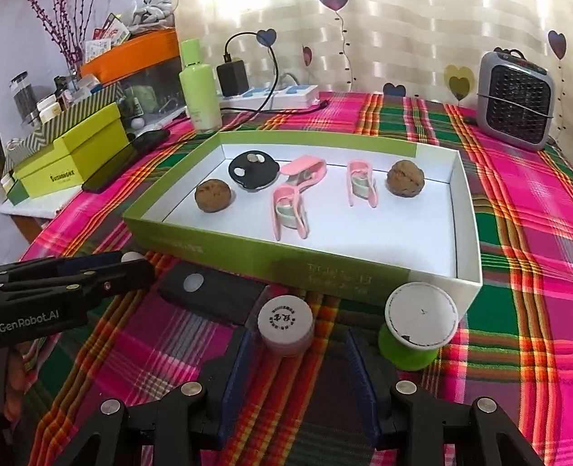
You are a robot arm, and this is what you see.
From where the picture was taken, the spot at [479, 333] is about 5 inches away.
Taking depth into account, the black block at [212, 294] and the spot at [269, 361] are 2 inches apart.
For the green-walled box at [252, 256] versus the small white jar at [286, 324], the deeper object is the green-walled box.
The real-world distance between the small white jar at [286, 324] and the green-walled box at [252, 256] is approximately 2 inches.
In camera coordinates, the black block at [212, 294] has a depth of 6 inches.
Depth-wise, of the spot at [269, 361] and the spot at [270, 46], the nearer is the spot at [269, 361].
The estimated depth of the spot at [392, 232] from the camera is 7 inches.
